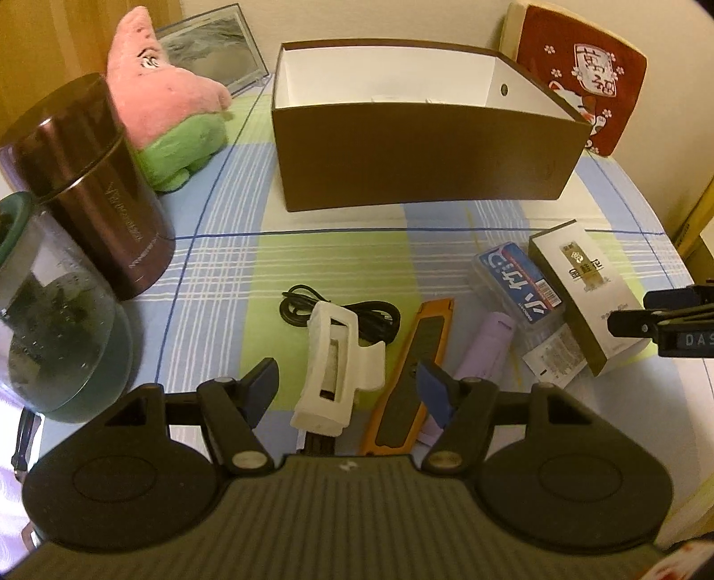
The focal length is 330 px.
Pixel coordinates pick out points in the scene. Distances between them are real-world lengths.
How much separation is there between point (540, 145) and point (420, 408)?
11.24 inches

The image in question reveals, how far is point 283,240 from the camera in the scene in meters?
0.31

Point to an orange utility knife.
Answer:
(410, 371)

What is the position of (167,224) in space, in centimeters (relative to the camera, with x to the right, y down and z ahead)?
(-18.9, -6.5, 28.9)

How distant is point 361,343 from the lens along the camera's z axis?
0.816ft

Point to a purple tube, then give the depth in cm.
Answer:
(481, 348), 22.6 cm

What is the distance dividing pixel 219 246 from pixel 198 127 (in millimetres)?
145

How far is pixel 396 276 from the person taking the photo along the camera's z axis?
291 millimetres

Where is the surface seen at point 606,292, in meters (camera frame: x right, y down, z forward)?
(0.208, 0.004, 0.221)

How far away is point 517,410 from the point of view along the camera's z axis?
8.5cm

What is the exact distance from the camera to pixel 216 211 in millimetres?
331

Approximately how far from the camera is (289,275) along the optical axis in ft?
0.95

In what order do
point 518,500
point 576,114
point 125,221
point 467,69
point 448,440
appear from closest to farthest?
point 518,500 → point 448,440 → point 125,221 → point 576,114 → point 467,69

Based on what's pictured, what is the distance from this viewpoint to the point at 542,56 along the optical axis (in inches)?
14.09

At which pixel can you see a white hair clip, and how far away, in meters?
(334, 371), 0.198 meters

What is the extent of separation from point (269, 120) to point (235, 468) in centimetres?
49.3

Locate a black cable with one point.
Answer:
(381,321)

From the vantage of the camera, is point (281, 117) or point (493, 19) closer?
point (281, 117)

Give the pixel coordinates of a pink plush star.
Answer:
(165, 102)

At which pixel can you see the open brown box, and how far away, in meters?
(419,147), 0.281 meters

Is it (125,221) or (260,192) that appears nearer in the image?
(125,221)

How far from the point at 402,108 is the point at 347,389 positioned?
0.22 metres

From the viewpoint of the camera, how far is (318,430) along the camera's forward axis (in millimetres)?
182
